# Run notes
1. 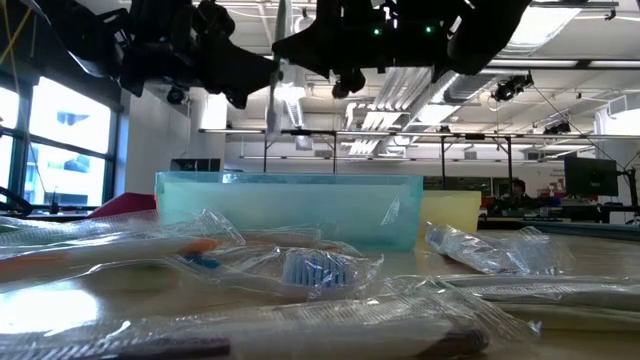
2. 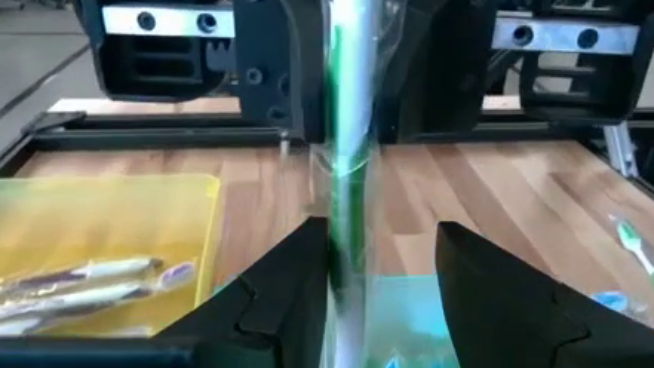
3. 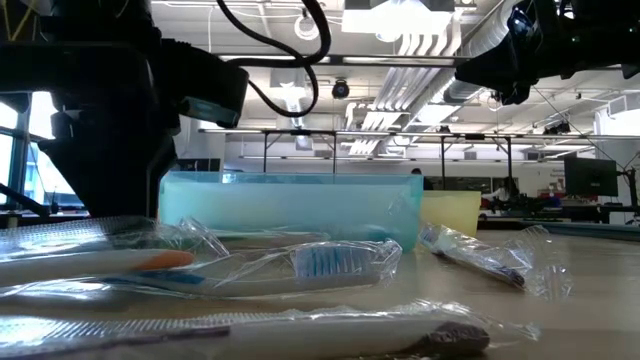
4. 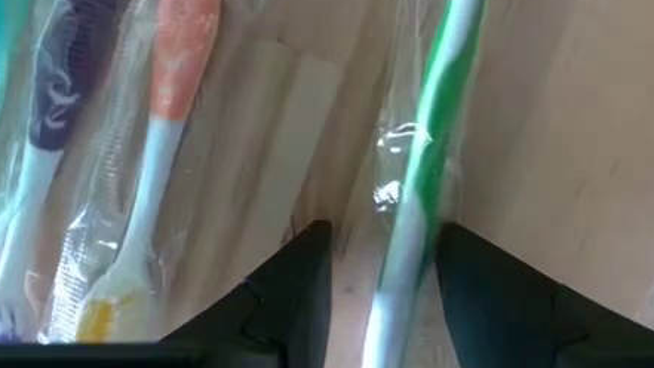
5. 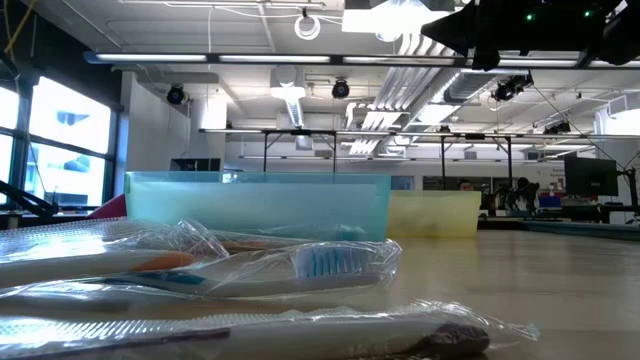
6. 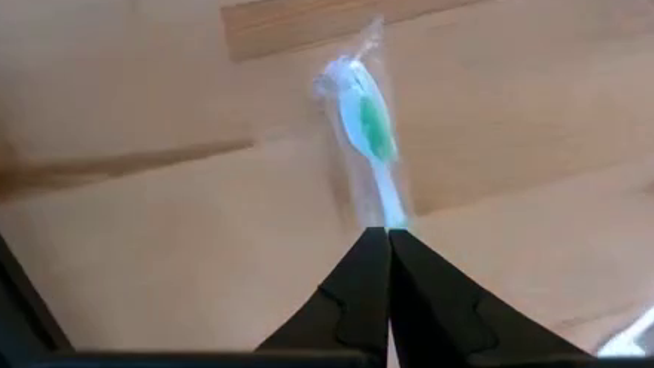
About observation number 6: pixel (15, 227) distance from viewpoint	6.6 inches.
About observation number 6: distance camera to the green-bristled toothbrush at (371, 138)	6.8 inches.
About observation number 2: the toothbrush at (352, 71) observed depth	3.6 inches.
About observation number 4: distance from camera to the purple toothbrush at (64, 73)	3.9 inches.
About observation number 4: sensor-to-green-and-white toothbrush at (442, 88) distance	3.9 inches.
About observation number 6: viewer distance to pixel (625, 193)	9.7 inches.
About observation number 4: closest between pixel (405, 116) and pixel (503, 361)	Pixel (503, 361).
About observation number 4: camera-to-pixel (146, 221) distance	4.1 inches.
